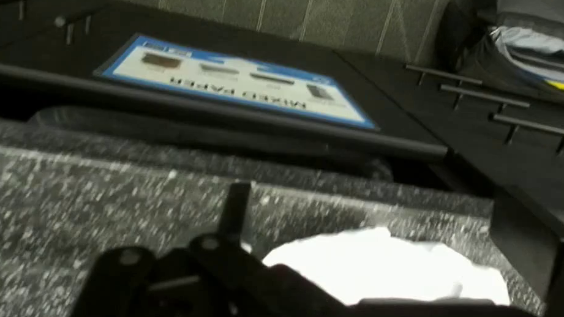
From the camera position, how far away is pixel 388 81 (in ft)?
2.475

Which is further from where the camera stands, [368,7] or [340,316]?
[368,7]

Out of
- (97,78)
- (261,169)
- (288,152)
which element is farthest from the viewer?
(288,152)

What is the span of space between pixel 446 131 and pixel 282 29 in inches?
25.38

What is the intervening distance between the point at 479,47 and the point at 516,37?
0.259ft

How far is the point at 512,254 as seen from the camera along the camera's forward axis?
14.6cm

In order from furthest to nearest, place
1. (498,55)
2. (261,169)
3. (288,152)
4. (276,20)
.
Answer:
(276,20)
(498,55)
(288,152)
(261,169)

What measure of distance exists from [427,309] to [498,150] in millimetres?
456

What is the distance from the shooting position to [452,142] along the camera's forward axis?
49.3 cm

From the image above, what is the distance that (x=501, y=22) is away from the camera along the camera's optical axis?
0.923 metres

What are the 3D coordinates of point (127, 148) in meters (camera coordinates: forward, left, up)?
(0.261, 0.089, 0.006)

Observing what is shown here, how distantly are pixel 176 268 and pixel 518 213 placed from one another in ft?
0.346

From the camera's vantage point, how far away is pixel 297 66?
69.6 centimetres

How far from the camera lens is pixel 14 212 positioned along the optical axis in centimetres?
25.1

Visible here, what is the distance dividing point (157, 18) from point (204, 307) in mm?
796

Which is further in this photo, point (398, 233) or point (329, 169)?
point (329, 169)

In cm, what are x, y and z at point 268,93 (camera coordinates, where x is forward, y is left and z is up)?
(49.9, 1.5, 7.3)

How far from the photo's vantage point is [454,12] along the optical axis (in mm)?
1055

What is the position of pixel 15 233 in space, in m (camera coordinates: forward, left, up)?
(0.256, 0.150, -0.042)

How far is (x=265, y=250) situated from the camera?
28.1 centimetres

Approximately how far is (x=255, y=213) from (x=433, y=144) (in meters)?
0.271

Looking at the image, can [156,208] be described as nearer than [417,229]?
Yes

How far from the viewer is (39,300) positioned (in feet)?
0.909
